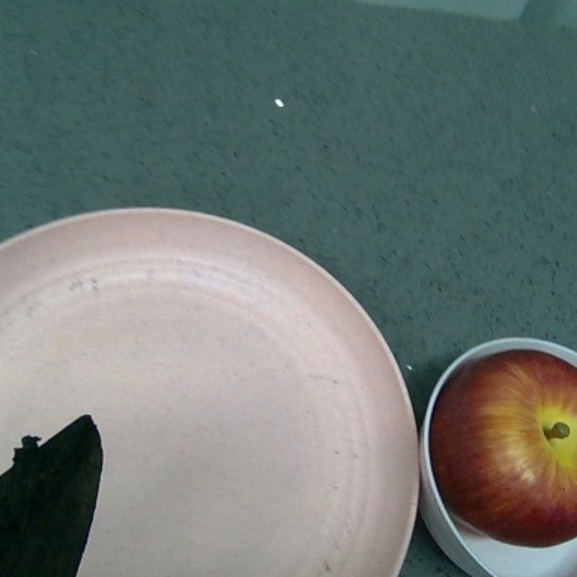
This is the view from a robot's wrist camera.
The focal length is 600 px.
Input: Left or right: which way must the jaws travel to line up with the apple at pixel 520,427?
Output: Right, as far as I can tell.
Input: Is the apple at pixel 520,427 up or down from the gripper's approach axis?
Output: It's down in the gripper's frame.
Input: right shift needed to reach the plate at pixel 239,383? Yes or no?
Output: no
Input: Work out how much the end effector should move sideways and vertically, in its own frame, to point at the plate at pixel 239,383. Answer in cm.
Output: It's 3.4 cm to the left and 9.8 cm down in the gripper's frame.
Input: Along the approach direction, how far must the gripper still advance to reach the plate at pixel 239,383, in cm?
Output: Around 15.7 cm to go.
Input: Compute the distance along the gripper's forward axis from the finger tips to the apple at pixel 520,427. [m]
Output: Still 0.103 m.
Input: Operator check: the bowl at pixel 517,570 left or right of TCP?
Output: Right.
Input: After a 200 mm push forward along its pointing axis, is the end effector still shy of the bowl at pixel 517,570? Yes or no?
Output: no
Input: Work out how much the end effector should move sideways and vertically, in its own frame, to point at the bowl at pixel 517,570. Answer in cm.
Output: The alignment correction needed for the bowl at pixel 517,570 in the gripper's frame is 9.1 cm to the right and 15.8 cm down.
